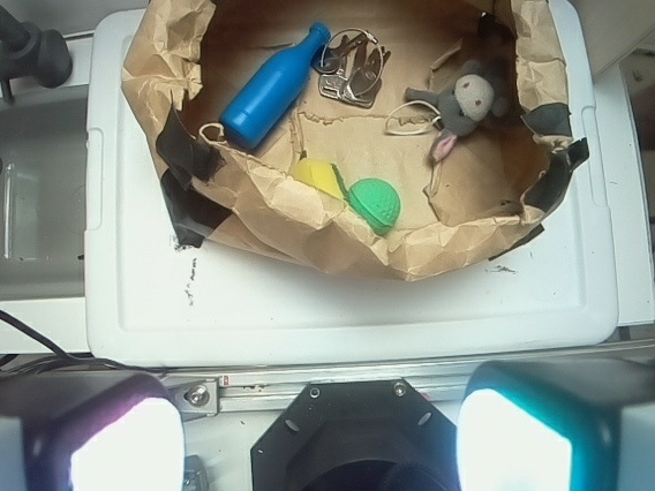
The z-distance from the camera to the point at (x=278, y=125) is 11.8 in.
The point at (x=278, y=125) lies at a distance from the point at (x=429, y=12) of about 6.0 in.
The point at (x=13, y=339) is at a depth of 10.8 in.
